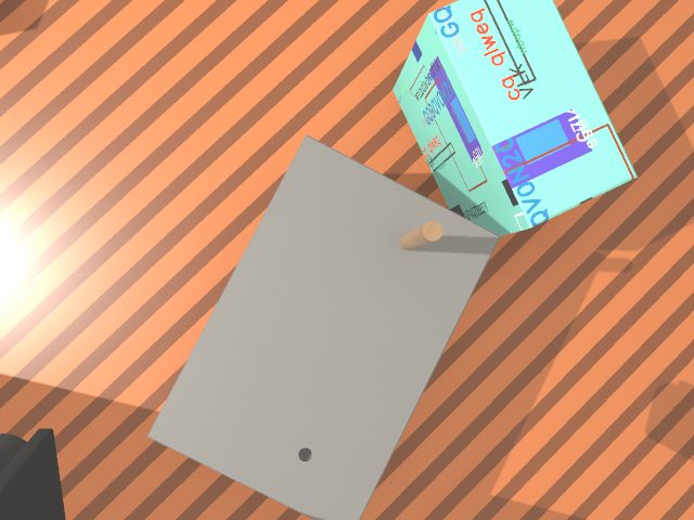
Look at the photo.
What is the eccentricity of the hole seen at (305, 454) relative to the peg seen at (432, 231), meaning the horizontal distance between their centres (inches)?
2.9 inches
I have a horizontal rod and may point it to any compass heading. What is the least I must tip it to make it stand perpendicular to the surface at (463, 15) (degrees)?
90°
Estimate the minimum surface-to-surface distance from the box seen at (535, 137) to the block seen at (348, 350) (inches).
0.3 inches
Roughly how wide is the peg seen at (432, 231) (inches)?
0.2 inches
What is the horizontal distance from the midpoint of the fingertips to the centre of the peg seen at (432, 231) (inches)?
1.7 inches
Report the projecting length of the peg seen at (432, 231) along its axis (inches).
1.6 inches
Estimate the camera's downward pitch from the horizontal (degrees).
85°
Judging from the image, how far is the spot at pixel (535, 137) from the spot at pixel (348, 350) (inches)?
3.6 inches
